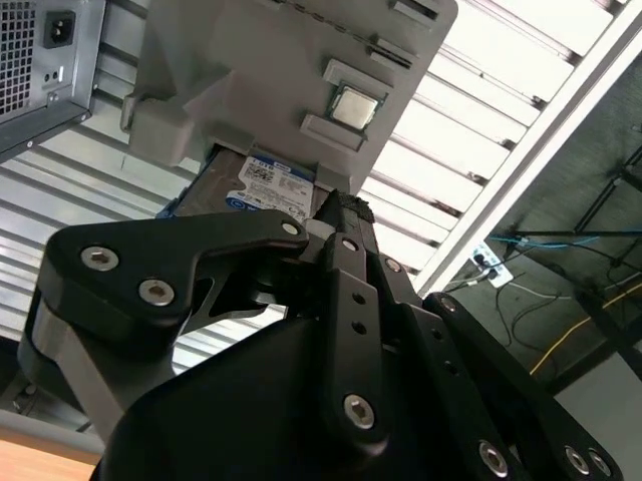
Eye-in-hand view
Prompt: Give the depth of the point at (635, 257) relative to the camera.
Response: 53.2 in.

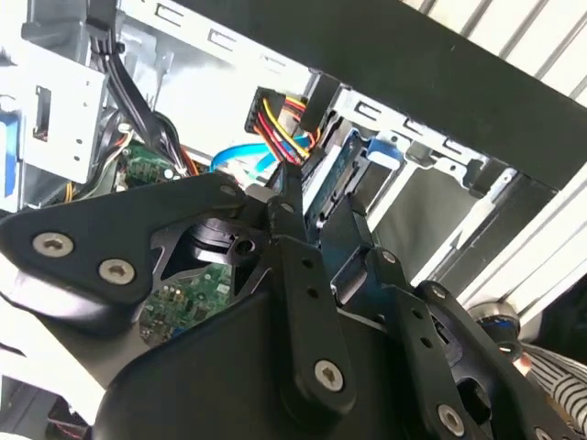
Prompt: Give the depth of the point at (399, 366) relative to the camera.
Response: 3.1 in.

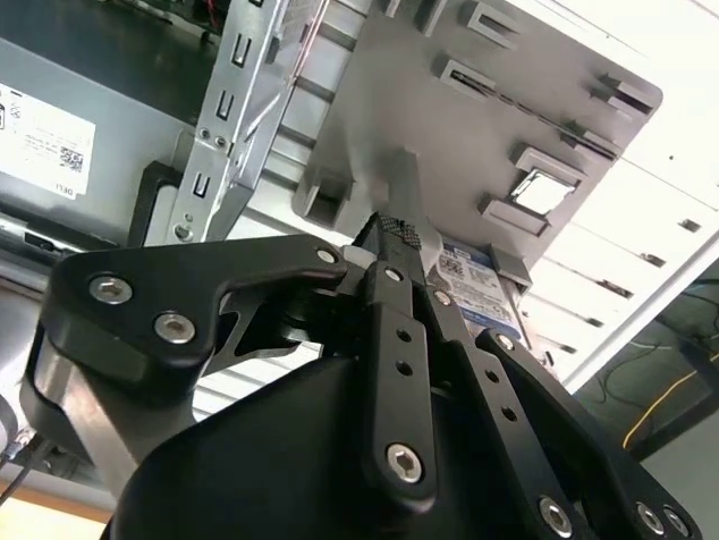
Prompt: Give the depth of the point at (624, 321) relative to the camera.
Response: 17.4 in.

